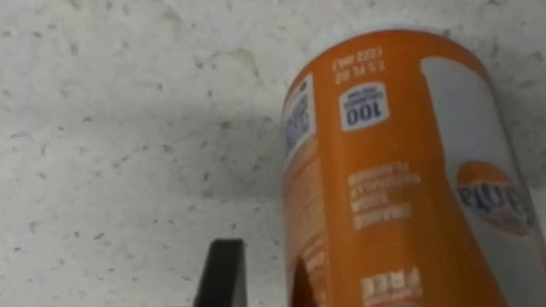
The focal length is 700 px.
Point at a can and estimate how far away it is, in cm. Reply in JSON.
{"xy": [419, 230], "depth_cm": 13.1}
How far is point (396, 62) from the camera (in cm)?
16.1
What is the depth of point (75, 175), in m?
0.207
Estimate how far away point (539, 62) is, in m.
0.182
